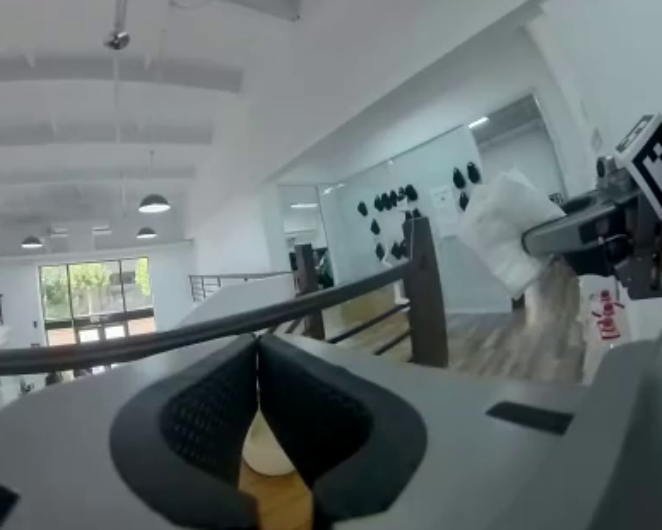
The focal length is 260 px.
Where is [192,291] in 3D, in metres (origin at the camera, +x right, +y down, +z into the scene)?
(-3.412, 0.787, 5.934)

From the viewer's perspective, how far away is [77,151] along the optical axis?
2639 mm

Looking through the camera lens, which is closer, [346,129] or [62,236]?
[346,129]

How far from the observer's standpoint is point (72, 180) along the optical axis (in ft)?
9.926

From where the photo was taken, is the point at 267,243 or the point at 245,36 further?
the point at 267,243

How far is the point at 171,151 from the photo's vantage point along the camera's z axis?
3908 mm

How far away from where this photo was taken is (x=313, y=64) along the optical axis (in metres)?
1.963

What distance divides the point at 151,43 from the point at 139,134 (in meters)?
1.920

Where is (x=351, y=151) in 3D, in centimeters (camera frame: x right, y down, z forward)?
(36.9, -168.4, 372.4)

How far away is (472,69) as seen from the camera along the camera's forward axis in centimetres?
160.4

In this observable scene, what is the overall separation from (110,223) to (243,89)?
15.006 feet

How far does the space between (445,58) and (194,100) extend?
3362 millimetres

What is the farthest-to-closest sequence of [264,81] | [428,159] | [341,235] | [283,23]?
[341,235], [428,159], [264,81], [283,23]

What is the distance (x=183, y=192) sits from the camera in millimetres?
5452

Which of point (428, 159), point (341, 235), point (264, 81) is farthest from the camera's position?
point (341, 235)

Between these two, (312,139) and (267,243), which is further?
(267,243)

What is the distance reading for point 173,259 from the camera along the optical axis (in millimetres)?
5655

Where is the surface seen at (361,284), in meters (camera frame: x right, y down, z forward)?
(0.150, 0.096, 1.314)

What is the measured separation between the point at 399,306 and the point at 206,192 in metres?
4.526

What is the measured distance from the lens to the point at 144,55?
5.769 feet

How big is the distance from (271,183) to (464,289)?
298.2 centimetres

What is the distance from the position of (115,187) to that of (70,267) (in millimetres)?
2307

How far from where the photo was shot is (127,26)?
1.297m
